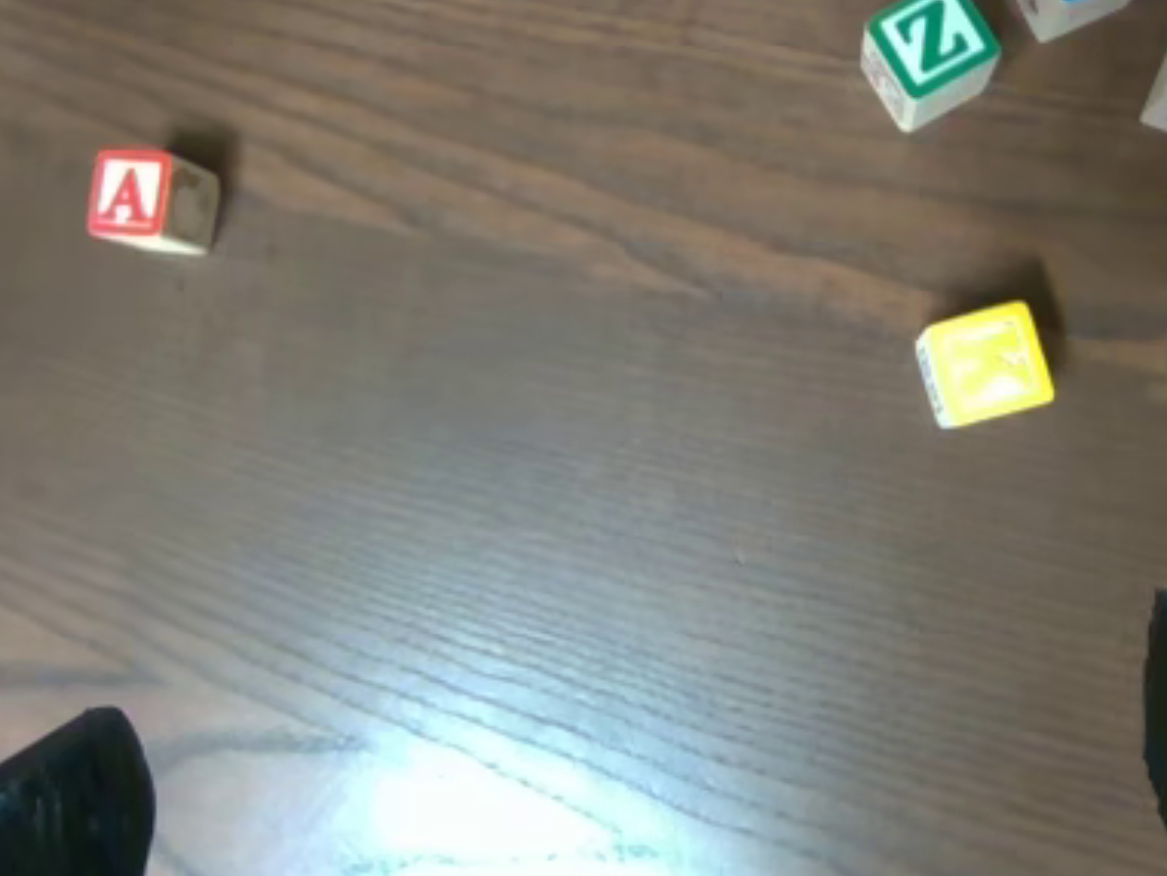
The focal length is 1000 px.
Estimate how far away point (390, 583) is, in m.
0.350
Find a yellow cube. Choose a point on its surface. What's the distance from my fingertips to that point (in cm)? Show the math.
Where the fingertips would meet: pixel (612, 762), depth ~ 9.5 cm
Yellow cube: pixel (981, 359), depth ~ 28.7 cm
Forward = object depth - fingertip depth = 28.7 - 9.5 = 19.2 cm
Right of the fingertips ~ 10.6 cm
Down from the fingertips ~ -4.6 cm
Distance = sqrt(forward**2 + right**2 + down**2) = sqrt(19.2**2 + 10.6**2 + (-4.6)**2) = 22.4 cm
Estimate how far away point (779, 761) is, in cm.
32.0
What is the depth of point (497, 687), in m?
0.340
